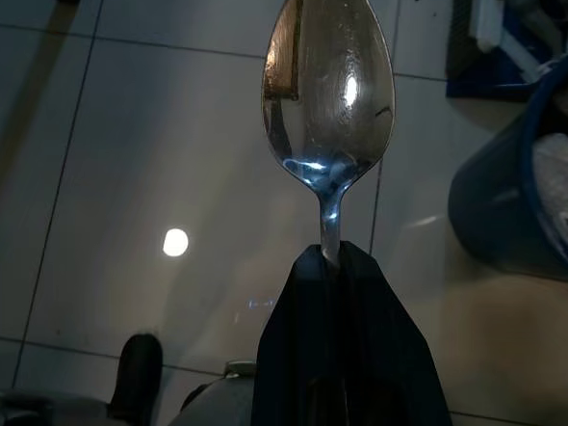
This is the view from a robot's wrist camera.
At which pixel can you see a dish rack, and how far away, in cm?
no dish rack in view
Find out if the spot at pixel <477, 66> is farther than 100cm from the camera
(Y/N)
N
Straight-line distance, the spot at pixel <111, 366> to the spot at pixel <92, 20>? Use cm. No need to be exact. Number only.
61
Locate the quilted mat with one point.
not in the image
Locate the spoon with one point.
<326, 81>
